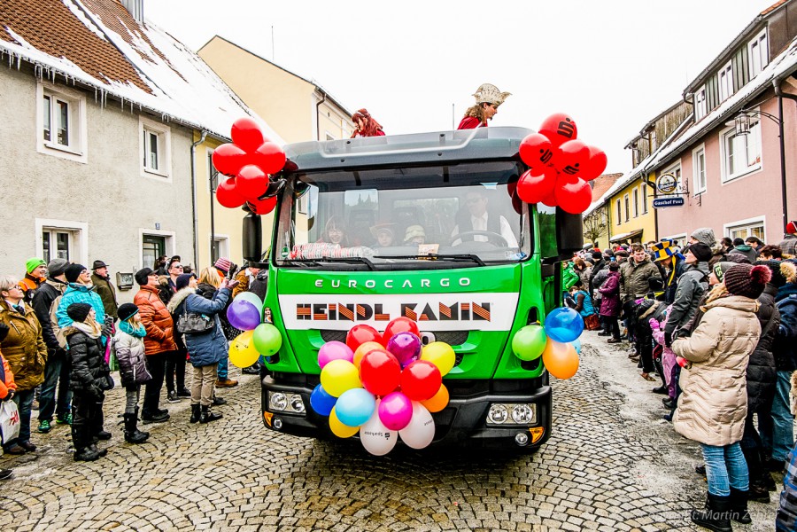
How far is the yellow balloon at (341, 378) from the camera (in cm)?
345.9
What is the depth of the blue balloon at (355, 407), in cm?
336.9
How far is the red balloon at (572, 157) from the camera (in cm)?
378.7
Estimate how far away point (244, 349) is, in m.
4.477
